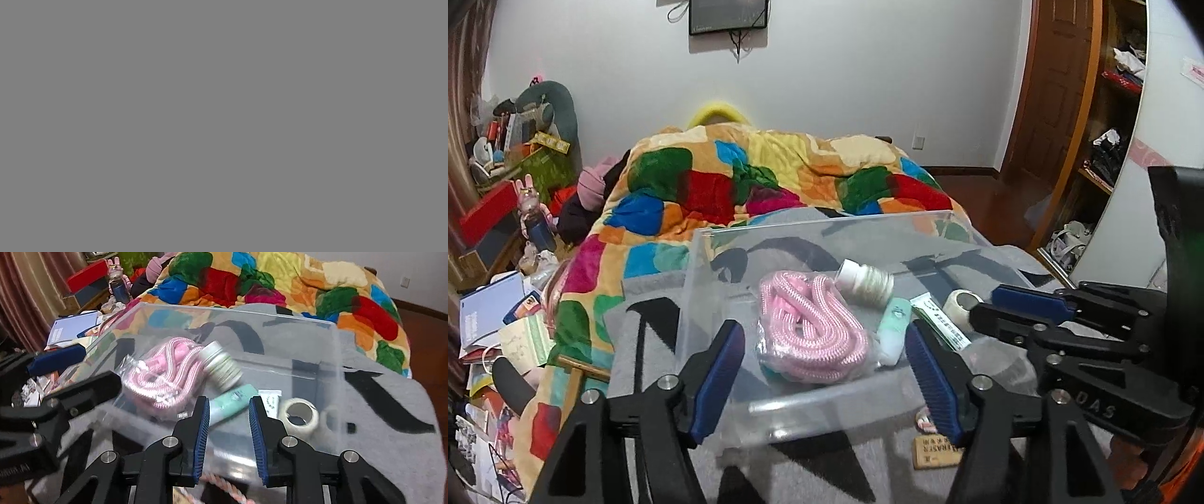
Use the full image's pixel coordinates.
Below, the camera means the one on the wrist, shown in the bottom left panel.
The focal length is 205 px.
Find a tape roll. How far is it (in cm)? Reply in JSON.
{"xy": [298, 416], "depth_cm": 17.9}
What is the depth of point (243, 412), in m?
0.211
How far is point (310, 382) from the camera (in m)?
0.230
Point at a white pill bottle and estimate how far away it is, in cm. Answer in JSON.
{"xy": [223, 366], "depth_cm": 22.3}
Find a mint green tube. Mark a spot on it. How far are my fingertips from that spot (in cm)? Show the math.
Where the fingertips would meet: at (227, 410), depth ≈ 12.9 cm
Mint green tube: at (234, 402), depth ≈ 20.4 cm
Ahead = object depth − fingertip depth = 20.4 − 12.9 = 7.5 cm
Right of the fingertips ≈ 0.8 cm
Down from the fingertips ≈ 1.4 cm
Straight-line distance = √(ahead² + right² + down²) = √(7.5² + 0.8² + 1.4²) = 7.7 cm
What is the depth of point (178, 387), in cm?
20.0
